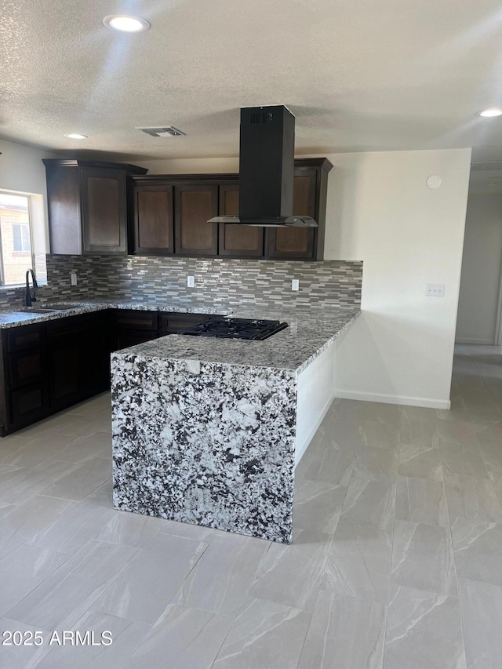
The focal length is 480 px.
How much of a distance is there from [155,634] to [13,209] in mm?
4113

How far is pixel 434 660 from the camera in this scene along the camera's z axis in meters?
1.76

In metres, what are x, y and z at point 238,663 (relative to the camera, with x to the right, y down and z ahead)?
(-0.05, 1.19, 1.73)

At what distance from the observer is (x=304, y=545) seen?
245 centimetres

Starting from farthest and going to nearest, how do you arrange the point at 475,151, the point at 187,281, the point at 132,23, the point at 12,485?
the point at 187,281 > the point at 475,151 > the point at 12,485 > the point at 132,23

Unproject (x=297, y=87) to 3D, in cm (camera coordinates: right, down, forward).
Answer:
(26, -139, 269)

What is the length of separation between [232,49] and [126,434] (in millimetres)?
2020

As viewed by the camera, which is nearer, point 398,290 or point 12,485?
point 12,485

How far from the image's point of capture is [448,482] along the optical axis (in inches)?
124

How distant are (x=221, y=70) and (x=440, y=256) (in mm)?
2833

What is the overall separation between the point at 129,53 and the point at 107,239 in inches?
109

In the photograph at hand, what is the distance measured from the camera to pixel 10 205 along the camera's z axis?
4.57 m

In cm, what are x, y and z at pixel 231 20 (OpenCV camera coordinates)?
(-8, -127, 193)

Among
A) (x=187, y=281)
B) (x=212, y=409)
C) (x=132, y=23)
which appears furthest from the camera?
(x=187, y=281)

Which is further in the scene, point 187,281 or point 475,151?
point 187,281

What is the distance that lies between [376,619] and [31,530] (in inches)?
69.3

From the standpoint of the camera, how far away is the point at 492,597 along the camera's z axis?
2.09 meters

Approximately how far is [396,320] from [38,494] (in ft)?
11.2

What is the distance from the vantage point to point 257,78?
8.43 ft

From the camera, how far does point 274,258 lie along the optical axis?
14.9 feet

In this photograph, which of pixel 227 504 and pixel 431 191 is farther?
pixel 431 191

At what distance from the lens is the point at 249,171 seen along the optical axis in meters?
3.18

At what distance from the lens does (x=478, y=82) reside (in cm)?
256
